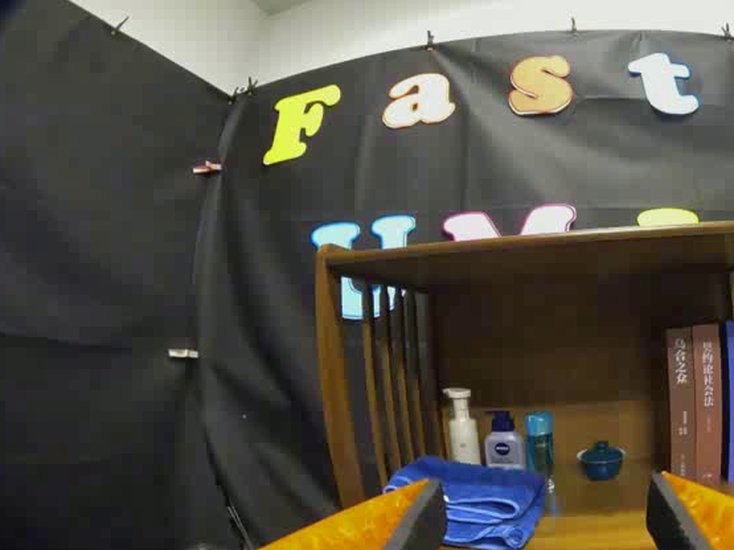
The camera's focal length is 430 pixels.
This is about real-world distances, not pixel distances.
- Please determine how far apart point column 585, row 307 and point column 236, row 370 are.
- Roughly 109.4 cm in a straight line.
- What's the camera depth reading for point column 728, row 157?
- Close to 95.2 cm.
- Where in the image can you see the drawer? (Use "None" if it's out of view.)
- None
